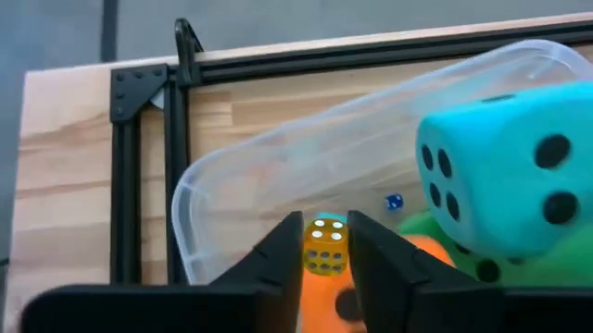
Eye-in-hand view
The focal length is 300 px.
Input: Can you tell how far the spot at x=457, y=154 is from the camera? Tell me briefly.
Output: The depth of the spot at x=457, y=154 is 15.1 centimetres.
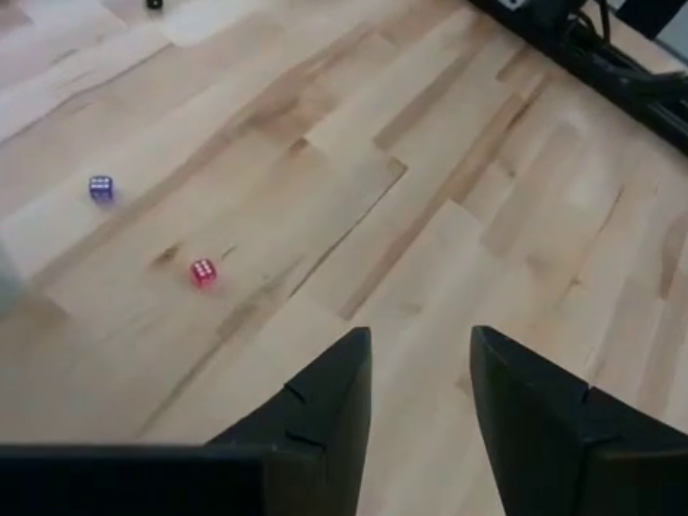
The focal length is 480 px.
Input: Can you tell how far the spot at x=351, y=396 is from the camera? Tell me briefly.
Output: The depth of the spot at x=351, y=396 is 7.3 centimetres.
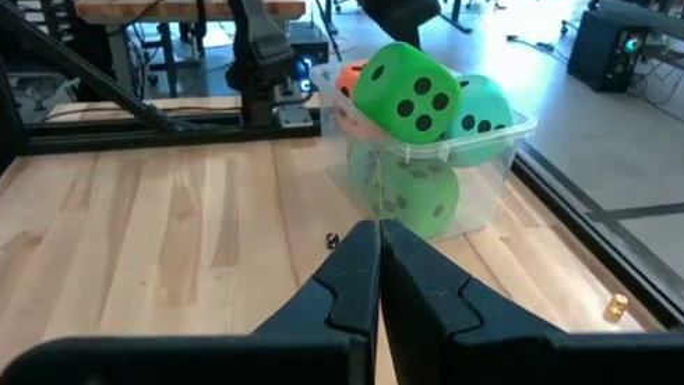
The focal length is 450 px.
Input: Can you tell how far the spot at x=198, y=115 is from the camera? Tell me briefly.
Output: The depth of the spot at x=198, y=115 is 76.8 centimetres.
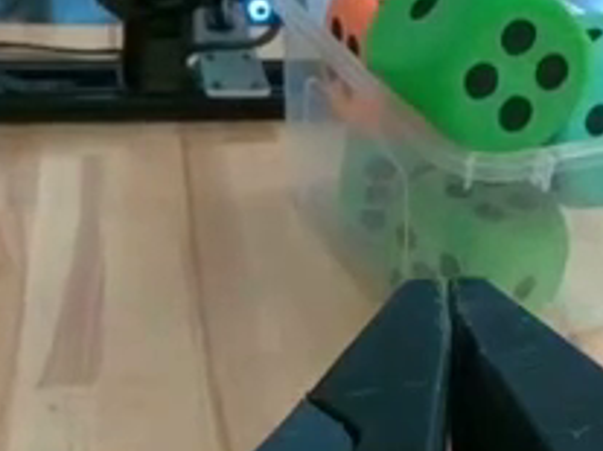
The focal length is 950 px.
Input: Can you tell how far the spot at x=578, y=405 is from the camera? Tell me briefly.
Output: The depth of the spot at x=578, y=405 is 7.3 centimetres.
